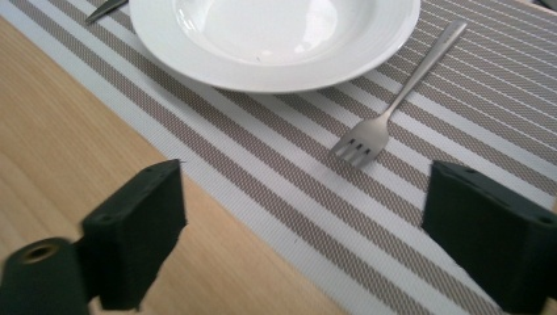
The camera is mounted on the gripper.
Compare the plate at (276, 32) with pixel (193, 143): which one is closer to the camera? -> Pixel (193, 143).
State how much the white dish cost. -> Can't tell from the photo.
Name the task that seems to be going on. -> Setting or clearing a table.
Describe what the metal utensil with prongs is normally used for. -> It is normally used for picking up food and eating it.
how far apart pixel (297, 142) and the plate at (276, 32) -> 9.9 cm.
